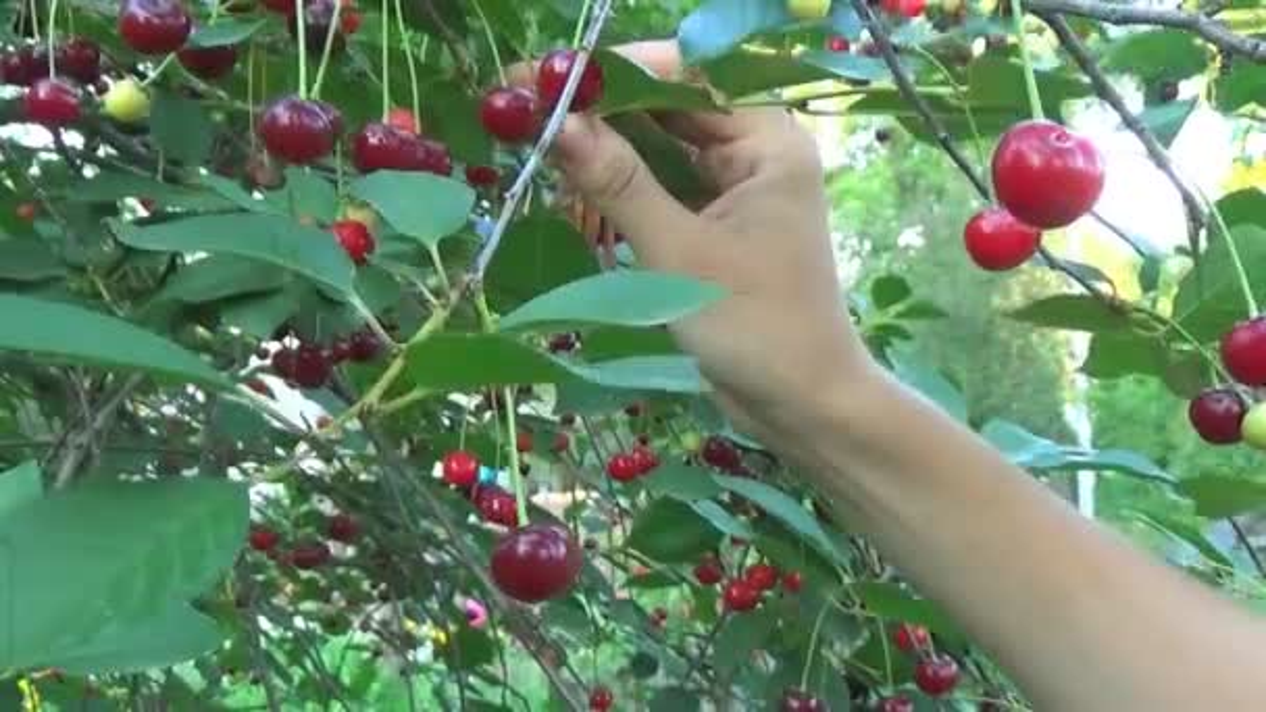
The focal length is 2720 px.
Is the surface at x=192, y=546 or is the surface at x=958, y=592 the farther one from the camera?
The surface at x=958, y=592
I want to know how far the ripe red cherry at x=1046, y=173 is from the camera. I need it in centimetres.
52.7 centimeters
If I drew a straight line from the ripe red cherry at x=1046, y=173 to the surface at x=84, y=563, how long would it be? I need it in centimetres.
19.8 centimeters
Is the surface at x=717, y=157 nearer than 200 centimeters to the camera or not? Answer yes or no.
Yes
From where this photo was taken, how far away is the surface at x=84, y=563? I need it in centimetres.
46.3 centimeters
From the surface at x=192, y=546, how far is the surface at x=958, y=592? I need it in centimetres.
29.9 centimeters
